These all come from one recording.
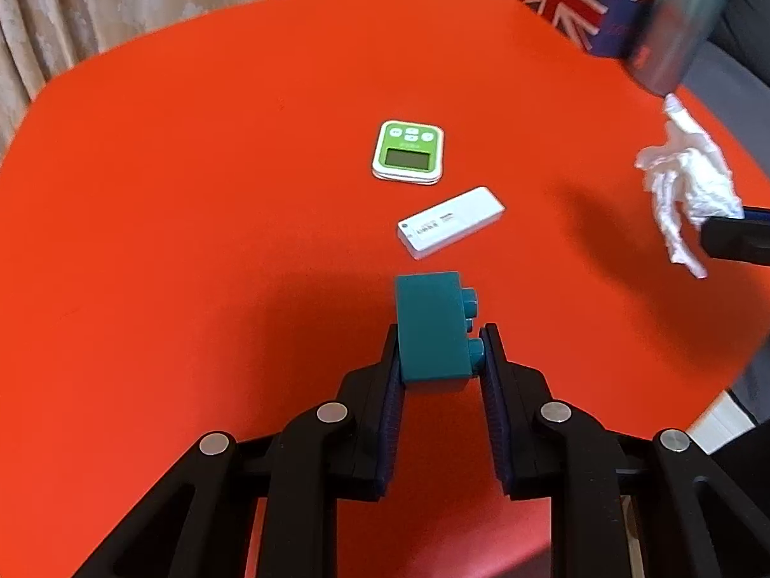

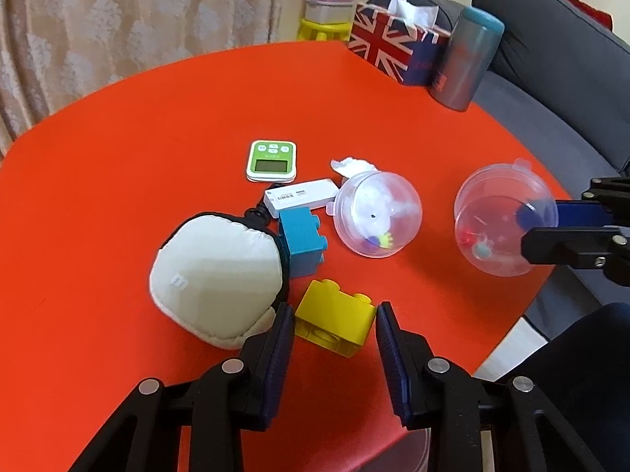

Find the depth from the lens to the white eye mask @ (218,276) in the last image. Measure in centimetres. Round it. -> 15 cm
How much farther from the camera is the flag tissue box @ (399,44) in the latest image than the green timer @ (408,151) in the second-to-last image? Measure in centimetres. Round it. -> 11 cm
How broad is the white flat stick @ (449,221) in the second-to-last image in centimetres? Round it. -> 2 cm
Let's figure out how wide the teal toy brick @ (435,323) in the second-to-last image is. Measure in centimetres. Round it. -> 2 cm
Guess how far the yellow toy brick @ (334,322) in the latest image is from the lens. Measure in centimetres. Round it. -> 12 cm
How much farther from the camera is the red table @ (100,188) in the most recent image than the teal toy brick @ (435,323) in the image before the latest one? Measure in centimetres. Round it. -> 8 cm
